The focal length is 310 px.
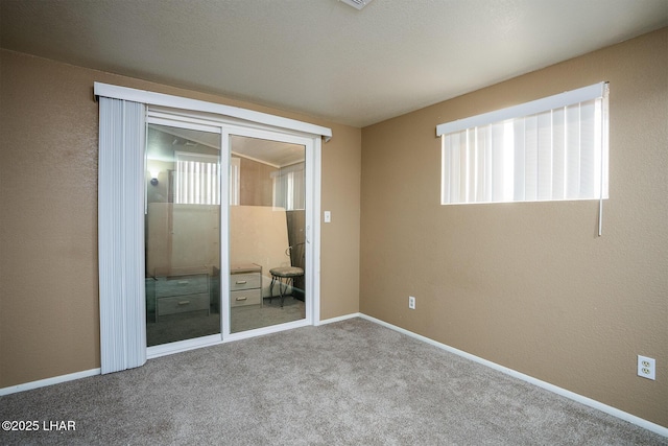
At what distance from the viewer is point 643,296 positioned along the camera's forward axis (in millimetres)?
1911

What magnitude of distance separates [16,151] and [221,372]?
216 centimetres

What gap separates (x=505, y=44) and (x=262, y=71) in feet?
5.70

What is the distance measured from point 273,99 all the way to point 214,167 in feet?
2.89

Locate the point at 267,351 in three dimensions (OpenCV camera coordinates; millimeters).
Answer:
(-613, 1188, 2900)

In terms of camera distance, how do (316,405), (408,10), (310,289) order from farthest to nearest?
(310,289), (316,405), (408,10)

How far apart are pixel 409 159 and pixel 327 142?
0.99 metres

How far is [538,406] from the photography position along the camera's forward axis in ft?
6.82

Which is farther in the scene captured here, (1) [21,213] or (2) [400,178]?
(2) [400,178]

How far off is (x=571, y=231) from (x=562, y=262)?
23 cm

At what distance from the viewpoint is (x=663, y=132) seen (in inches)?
73.0

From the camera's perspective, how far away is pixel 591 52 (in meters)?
2.12

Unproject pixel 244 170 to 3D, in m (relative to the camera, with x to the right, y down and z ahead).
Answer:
(-0.91, -0.53, 3.20)

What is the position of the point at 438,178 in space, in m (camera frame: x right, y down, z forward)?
(1.03, -0.44, 3.09)

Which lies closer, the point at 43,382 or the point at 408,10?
the point at 408,10

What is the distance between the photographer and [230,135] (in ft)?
10.1

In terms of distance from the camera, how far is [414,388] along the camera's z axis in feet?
7.54

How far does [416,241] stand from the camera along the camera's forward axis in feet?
10.9

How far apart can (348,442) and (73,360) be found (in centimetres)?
216

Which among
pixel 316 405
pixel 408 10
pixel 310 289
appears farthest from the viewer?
pixel 310 289

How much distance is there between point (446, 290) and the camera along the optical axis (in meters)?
3.02

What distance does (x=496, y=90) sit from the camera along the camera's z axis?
2.64 meters

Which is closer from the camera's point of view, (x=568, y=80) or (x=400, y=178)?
(x=568, y=80)
